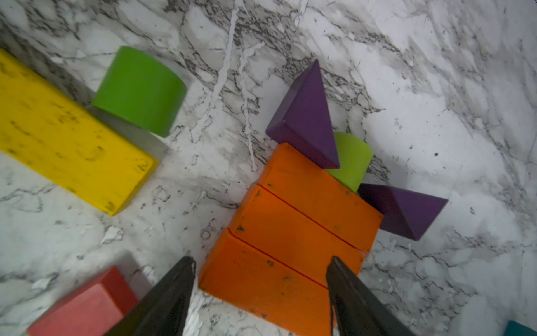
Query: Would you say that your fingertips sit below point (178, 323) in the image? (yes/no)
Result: no
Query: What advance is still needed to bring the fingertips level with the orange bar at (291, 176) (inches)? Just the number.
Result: 1.4
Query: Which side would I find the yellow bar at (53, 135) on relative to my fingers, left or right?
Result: left
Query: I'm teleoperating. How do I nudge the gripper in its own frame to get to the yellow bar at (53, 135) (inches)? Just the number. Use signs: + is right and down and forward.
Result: [-3.5, -2.4, 0.5]
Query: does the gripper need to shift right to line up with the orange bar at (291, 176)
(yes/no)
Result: yes
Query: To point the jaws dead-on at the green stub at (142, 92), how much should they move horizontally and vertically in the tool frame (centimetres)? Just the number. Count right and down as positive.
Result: [-5.7, -7.6]
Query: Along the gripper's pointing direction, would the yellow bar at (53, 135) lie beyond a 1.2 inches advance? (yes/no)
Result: no
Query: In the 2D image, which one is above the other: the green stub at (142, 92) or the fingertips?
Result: the green stub at (142, 92)
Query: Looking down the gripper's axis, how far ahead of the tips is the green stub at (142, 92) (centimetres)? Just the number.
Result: 3.0
